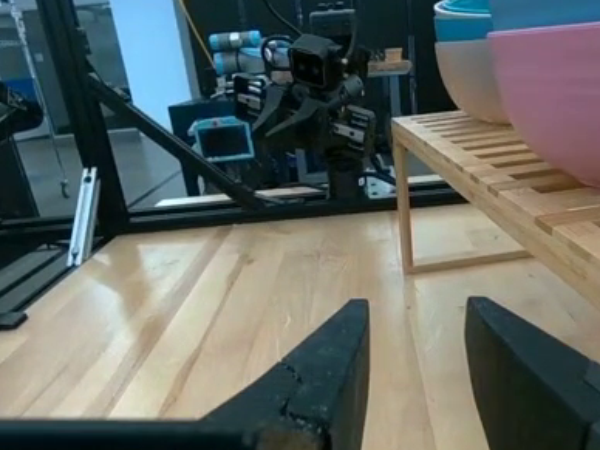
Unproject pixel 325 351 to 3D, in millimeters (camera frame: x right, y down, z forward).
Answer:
(4, 20, 77)

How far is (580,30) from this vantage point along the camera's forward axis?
7.06 inches

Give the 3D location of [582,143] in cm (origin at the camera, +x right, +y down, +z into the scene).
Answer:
(12.7, -3.7, 20.9)

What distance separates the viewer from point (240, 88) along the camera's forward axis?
61.8cm

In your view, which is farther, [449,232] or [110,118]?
[110,118]

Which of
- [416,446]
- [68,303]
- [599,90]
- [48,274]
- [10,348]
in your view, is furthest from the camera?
[48,274]

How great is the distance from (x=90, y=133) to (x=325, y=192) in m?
0.353

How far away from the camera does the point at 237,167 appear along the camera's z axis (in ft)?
9.618

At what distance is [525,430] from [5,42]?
3.871 meters

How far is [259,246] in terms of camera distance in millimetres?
680

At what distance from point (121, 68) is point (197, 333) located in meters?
4.360

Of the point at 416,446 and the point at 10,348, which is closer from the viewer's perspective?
the point at 416,446

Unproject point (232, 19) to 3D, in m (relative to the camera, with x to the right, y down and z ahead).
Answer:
(-0.540, -1.705, 4.263)

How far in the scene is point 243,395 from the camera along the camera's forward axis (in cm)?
6.6

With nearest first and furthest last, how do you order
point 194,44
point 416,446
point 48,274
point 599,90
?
point 599,90 < point 416,446 < point 48,274 < point 194,44

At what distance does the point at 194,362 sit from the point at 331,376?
15.56 inches

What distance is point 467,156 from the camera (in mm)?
313

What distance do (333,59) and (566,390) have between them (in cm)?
54.0

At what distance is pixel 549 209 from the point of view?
204 millimetres

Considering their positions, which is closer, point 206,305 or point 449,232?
point 206,305

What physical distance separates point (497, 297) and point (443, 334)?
0.085 metres

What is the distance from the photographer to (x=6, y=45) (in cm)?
330.8

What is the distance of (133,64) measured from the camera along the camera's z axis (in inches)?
169.47
